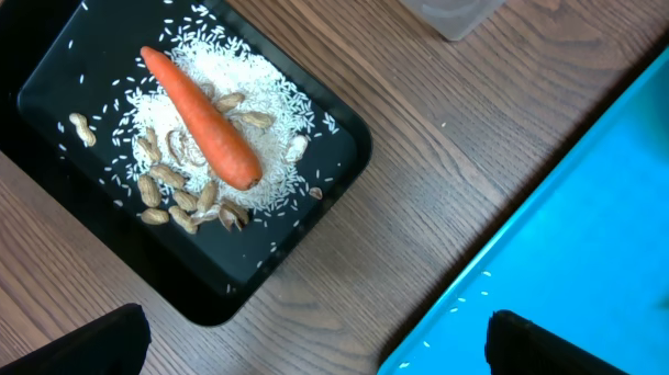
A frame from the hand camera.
**In standard image coordinates, is the x value of the black tray at pixel (x=25, y=91) less than half the image width?
1: no 2: yes**
2

**To grab the carrot, should the operator jog the gripper to the left or right, as seen in the camera image?
1: left 2: right**
1

**If the camera were rotated 180 degrees about its viewing axis, would the carrot appear to the left of the gripper?
1: yes 2: no**
2

